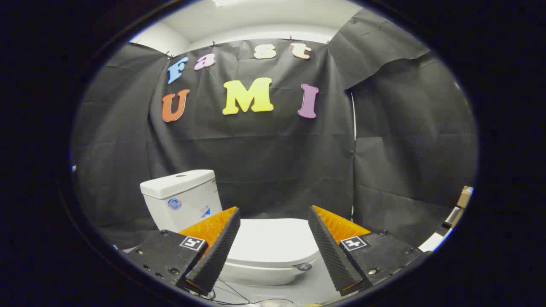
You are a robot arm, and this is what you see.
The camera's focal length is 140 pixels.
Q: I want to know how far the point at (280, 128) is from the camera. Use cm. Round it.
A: 103
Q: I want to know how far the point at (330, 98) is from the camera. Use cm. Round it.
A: 98
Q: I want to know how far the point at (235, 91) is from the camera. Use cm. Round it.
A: 96
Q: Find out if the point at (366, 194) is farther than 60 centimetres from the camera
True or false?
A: True.
